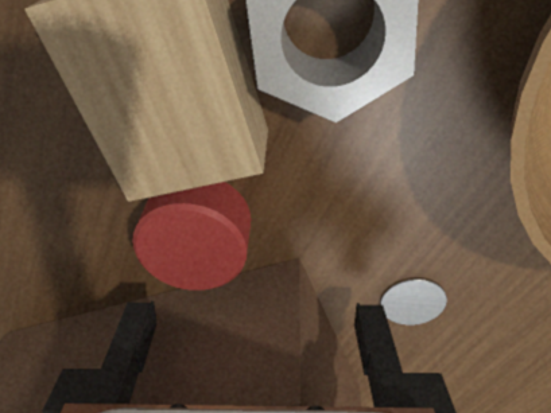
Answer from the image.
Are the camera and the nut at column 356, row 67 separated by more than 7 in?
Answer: no
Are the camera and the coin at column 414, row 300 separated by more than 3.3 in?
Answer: yes
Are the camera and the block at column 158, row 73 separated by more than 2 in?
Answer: yes
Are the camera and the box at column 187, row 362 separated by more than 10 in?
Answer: no
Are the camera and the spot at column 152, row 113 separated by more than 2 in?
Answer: yes
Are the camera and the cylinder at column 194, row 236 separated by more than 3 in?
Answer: yes
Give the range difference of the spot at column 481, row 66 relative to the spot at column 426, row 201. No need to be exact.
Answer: Estimated -1 in.
